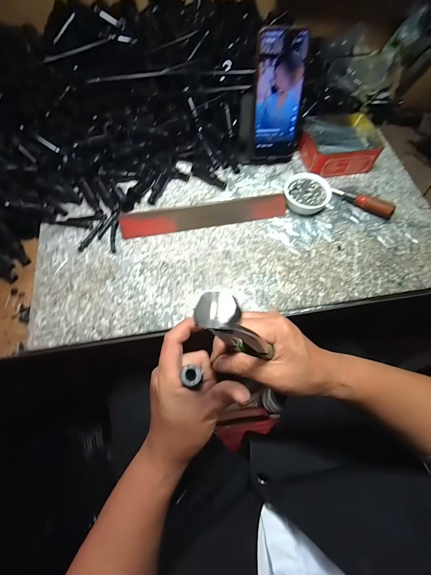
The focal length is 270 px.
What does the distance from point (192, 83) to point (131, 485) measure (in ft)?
1.931

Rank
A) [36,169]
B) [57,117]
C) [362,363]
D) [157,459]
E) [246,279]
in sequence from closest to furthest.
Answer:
[157,459], [362,363], [246,279], [36,169], [57,117]

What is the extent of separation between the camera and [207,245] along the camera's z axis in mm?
418

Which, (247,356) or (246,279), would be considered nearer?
(247,356)

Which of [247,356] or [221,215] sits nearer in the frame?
[247,356]

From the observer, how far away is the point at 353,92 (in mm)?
595

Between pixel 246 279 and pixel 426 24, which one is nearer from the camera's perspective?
pixel 246 279

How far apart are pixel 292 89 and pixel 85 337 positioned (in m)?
0.478

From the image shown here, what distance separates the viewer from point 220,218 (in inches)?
17.01

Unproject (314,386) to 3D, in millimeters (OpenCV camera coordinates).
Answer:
(89, 89, 245)

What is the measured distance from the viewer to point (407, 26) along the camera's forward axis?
557 millimetres

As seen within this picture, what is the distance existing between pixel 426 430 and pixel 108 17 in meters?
0.782

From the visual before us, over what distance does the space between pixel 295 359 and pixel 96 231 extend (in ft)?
1.138

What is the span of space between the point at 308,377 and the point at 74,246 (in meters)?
0.369

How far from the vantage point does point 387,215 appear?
44.5 cm

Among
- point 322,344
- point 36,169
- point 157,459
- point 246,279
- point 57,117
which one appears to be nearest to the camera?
point 157,459

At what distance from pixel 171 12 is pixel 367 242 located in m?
0.552

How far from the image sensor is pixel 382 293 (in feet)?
1.291

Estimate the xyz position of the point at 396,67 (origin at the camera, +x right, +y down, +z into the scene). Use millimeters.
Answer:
(387, -468, 579)

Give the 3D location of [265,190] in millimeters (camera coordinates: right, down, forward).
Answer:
(87, -171, 478)

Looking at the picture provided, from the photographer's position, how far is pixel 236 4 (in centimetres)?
53.0

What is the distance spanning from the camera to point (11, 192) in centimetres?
41.4

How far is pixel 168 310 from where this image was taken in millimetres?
369
